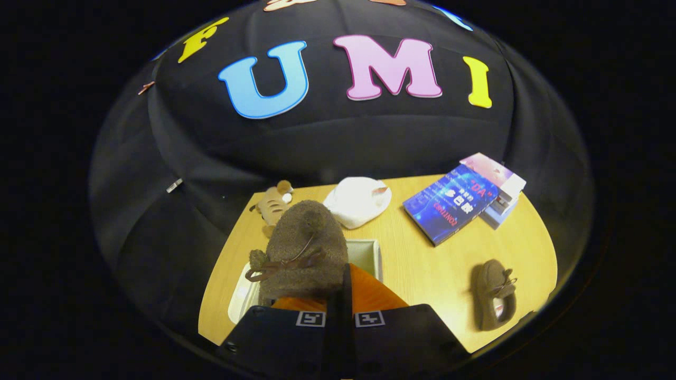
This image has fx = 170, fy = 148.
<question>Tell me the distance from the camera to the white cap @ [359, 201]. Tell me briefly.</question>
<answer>Roughly 43 cm from the viewpoint.</answer>
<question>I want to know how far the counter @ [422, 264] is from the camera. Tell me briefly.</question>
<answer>Somewhere near 36 cm.</answer>
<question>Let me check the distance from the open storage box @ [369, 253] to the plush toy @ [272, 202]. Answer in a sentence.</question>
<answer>I'd say 41 cm.</answer>
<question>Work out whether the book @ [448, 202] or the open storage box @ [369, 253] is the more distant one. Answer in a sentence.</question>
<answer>It would be the book.</answer>
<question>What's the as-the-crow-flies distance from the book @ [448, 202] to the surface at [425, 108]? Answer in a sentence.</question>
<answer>They're about 40 cm apart.</answer>
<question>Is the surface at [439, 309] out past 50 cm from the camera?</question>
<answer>No.</answer>
